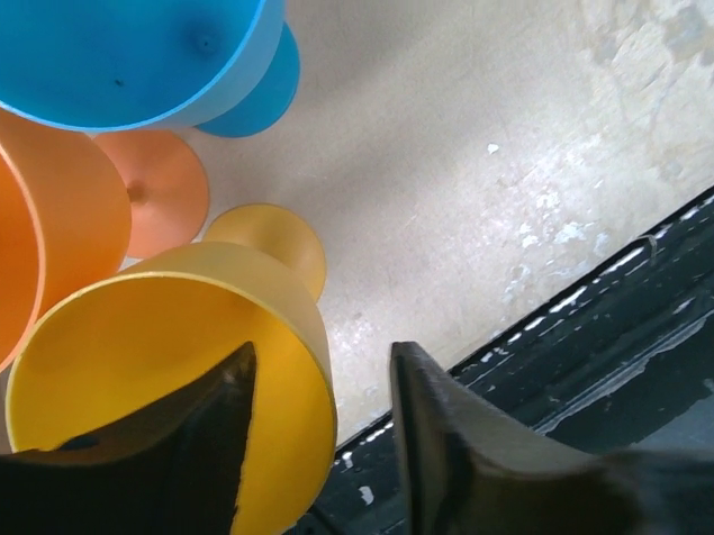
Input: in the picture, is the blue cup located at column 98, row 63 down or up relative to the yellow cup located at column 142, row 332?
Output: up
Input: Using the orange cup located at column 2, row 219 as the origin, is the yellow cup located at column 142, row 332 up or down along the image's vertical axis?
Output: down
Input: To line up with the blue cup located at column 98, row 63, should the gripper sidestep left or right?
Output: left
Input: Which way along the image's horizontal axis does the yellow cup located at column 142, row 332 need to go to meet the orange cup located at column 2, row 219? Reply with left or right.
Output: left
